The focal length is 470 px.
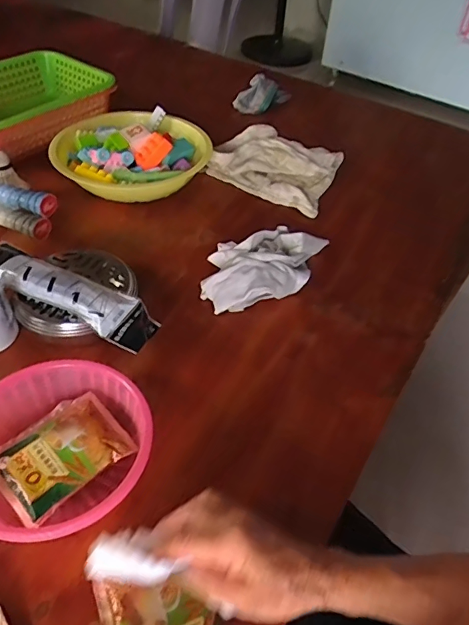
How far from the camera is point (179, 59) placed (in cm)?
115.2

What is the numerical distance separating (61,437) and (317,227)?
19.98 inches

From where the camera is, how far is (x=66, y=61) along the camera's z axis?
935mm

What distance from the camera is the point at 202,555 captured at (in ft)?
1.14

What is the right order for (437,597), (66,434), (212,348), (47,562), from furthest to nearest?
(212,348)
(66,434)
(47,562)
(437,597)

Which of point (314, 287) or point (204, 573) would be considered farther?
point (314, 287)

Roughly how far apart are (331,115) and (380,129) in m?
0.10

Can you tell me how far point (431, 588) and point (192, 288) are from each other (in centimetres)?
41.4

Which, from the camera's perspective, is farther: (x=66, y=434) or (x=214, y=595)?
(x=66, y=434)

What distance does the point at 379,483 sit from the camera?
5.368ft

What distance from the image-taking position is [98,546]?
37.5 centimetres

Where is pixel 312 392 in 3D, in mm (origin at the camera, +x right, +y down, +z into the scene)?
(89, 93, 542)

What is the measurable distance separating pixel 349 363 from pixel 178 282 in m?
0.24

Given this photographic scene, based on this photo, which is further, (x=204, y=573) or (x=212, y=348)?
(x=212, y=348)

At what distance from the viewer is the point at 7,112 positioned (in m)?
0.92

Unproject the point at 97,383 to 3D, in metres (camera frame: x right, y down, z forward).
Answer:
(-0.141, 0.073, 0.486)

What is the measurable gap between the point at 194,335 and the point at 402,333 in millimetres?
263

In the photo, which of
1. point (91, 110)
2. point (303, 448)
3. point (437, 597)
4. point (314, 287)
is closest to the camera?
point (437, 597)

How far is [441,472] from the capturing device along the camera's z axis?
161.1 centimetres

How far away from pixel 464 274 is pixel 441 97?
1.78 m

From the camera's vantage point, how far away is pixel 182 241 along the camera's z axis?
0.67 metres

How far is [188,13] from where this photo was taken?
5.596 ft

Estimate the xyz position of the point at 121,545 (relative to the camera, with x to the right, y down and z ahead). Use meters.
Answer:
(-0.088, 0.184, 0.370)
